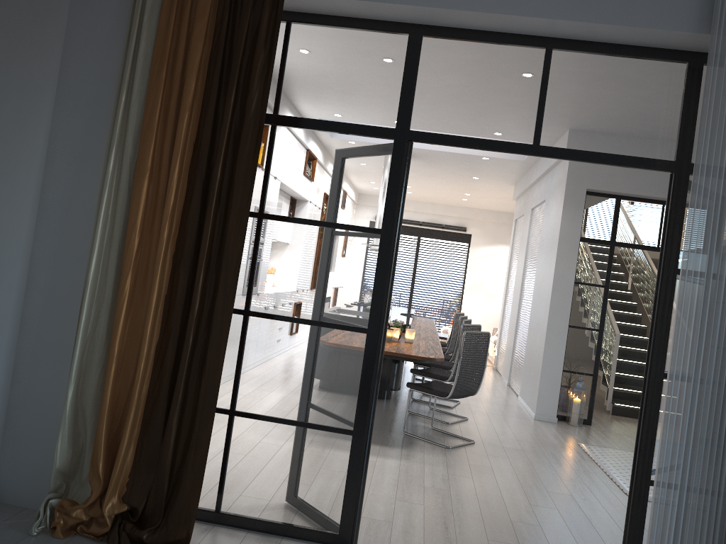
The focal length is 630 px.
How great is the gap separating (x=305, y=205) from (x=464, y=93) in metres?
1.00

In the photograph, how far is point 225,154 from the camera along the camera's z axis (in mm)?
2982

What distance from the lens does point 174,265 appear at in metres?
3.02

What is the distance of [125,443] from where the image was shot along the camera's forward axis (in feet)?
9.53

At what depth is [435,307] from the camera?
15995 millimetres

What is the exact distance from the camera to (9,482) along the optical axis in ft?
10.3

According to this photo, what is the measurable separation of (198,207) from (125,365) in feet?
2.73

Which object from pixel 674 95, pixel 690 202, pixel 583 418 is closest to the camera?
pixel 690 202

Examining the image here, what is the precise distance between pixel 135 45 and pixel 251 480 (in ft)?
7.47

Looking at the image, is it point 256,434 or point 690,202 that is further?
point 256,434

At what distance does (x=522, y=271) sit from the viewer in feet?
31.5

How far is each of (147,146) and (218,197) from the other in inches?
17.4

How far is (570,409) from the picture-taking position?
7.15m

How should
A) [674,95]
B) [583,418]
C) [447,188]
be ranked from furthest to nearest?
[447,188] → [583,418] → [674,95]

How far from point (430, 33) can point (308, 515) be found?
8.36ft

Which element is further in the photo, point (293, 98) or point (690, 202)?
point (293, 98)

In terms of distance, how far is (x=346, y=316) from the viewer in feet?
10.6

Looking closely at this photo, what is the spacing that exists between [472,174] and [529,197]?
56.2 inches

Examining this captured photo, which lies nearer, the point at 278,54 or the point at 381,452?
the point at 278,54

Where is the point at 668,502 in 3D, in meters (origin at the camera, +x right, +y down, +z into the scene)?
(1.35, 1.10, 2.79)

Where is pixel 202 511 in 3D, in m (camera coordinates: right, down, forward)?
(-0.83, 1.33, 3.25)

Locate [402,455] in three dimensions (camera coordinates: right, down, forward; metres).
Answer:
(0.31, 1.58, 4.96)

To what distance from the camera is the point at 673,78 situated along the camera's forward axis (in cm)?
312
